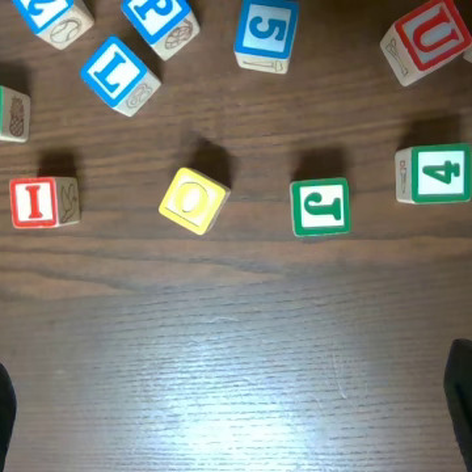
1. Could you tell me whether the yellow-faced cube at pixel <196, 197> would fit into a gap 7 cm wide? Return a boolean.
True
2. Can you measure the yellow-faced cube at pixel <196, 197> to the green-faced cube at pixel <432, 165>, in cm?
12.7
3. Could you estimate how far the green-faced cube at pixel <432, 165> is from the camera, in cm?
22.2
